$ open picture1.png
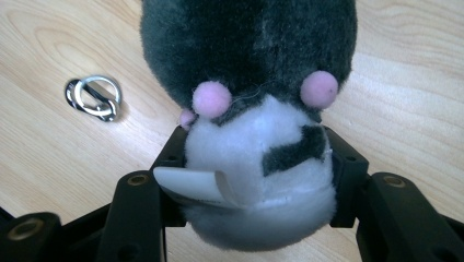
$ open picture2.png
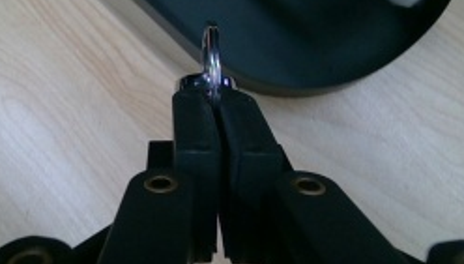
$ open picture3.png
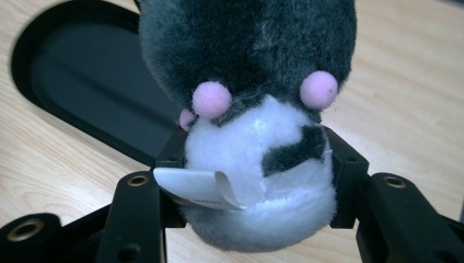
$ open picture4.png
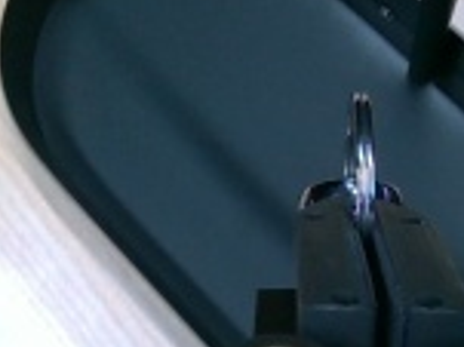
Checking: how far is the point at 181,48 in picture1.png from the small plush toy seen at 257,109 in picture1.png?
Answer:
0.028m
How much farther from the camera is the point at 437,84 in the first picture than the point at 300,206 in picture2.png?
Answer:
0.089m
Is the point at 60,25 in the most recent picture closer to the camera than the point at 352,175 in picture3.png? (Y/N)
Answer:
N
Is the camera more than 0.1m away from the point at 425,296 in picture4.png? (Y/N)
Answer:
N
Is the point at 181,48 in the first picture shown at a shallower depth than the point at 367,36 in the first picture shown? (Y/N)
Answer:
Y
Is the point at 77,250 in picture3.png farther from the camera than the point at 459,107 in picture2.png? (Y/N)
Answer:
N
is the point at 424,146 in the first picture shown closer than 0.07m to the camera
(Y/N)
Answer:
N
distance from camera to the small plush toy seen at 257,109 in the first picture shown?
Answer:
0.068m
